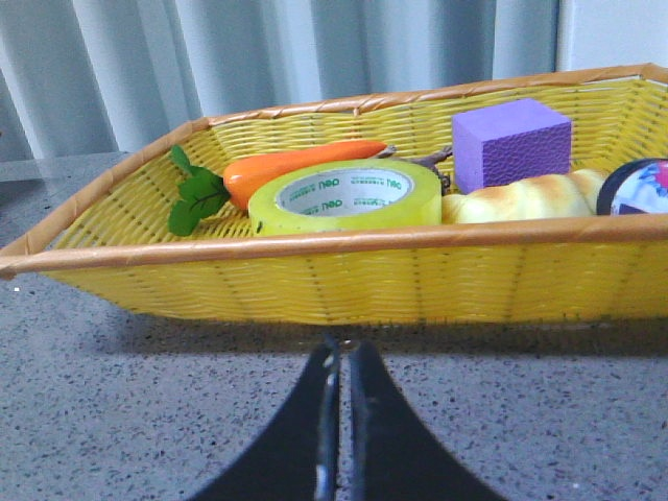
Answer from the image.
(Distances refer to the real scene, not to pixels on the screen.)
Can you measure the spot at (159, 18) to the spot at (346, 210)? 46.6 cm.
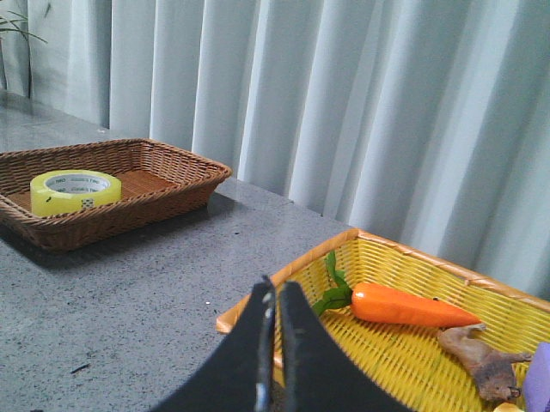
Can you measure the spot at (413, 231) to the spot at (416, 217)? 2.5 cm.
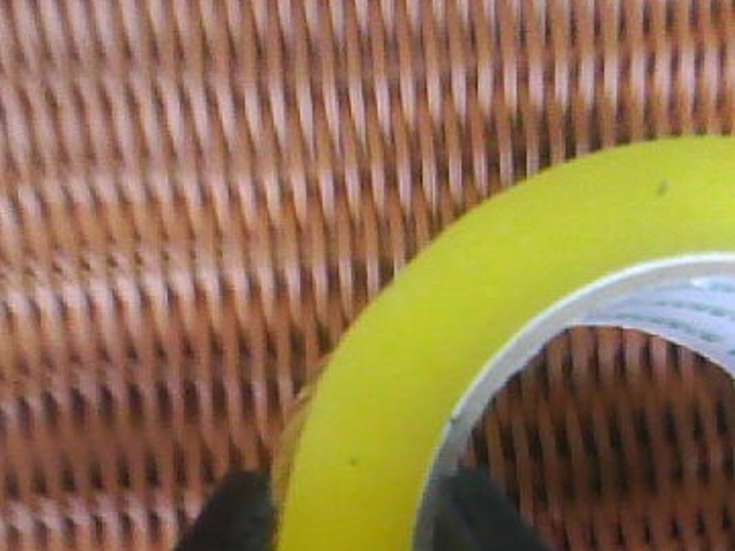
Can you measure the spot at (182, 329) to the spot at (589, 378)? 8.0 cm.
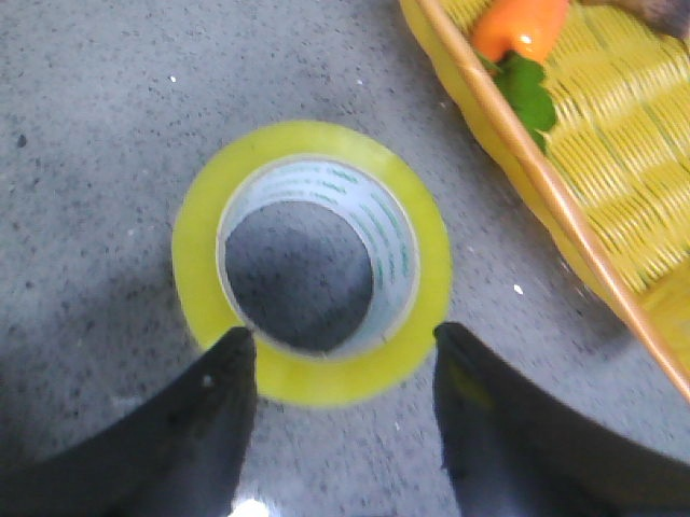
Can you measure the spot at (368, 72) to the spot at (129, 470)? 25.6 cm.
